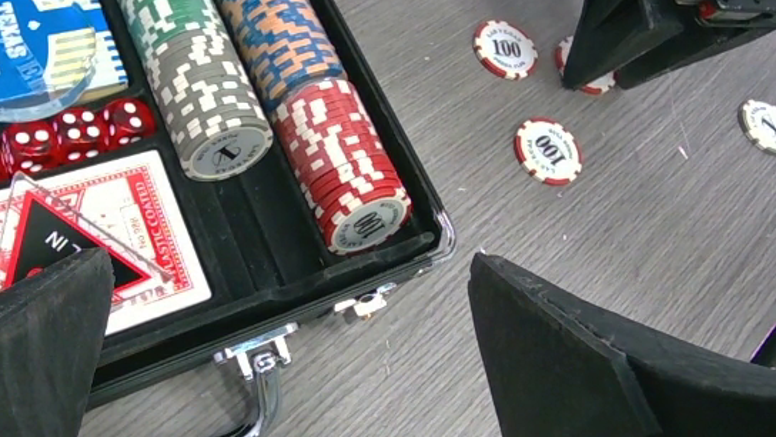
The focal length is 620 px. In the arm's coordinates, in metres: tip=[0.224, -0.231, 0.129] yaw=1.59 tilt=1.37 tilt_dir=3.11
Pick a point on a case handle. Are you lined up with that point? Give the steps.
Case handle: pixel (260, 354)
Where the gripper would land if it went straight down: (237, 346)
Offset right in the image ≈ 0.009 m
Offset up in the image ≈ -0.001 m
Image right, in the arm's axes = (cos(yaw), sin(yaw)) = (cos(1.59), sin(1.59)) = (-0.019, 1.000)
Image up, in the arm's axes = (-sin(yaw), cos(yaw)) = (-1.000, -0.019)
Move = offset right · image right + offset up · image up = 0.009 · (-0.019, 1.000) + (-0.001) · (-1.000, -0.019) = (0.001, 0.009) m
New position = tip + move = (0.224, -0.231) + (0.001, 0.009) = (0.225, -0.222) m
Length of the move = √(0.001² + 0.009²) = 0.009 m
Lined up (within 0.02 m)? 0.009 < 0.02, so yes
